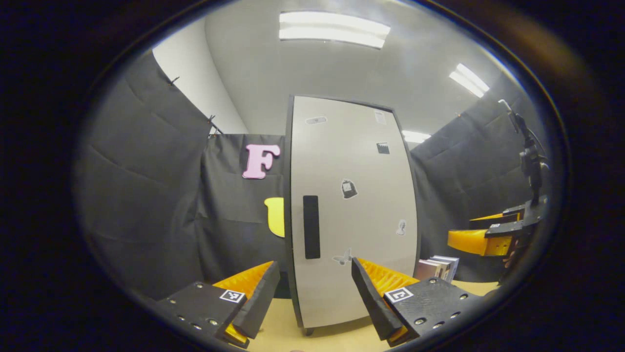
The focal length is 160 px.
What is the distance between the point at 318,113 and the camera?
375 millimetres

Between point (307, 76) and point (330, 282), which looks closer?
point (330, 282)

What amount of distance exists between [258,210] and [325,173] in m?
0.650

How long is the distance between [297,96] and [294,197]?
324 millimetres

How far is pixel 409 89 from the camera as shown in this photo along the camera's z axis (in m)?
1.499

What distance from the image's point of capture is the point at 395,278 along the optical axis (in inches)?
2.91

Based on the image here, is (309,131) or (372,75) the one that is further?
(372,75)

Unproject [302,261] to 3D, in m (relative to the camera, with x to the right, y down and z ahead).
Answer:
(-0.021, 0.183, 0.264)

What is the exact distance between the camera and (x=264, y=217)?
82.7 cm

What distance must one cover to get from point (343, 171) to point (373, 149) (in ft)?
0.363

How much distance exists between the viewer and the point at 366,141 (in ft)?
1.199

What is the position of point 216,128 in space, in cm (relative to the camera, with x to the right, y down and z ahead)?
(-80.3, -46.7, 106.8)

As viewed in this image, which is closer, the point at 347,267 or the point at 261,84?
the point at 347,267

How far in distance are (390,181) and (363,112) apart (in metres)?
0.238

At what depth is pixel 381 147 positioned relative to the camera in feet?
1.205

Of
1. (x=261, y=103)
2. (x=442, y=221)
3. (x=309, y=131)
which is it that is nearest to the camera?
(x=309, y=131)

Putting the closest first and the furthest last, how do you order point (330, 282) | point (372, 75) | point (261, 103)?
1. point (330, 282)
2. point (372, 75)
3. point (261, 103)

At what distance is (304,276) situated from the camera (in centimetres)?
25.4

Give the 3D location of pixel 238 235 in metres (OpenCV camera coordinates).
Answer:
(-0.413, 0.363, 0.741)

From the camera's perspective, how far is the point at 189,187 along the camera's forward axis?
27.79 inches

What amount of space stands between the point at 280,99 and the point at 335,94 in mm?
810

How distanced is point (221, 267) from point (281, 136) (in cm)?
107.1

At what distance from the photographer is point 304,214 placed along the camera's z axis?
29.2 centimetres
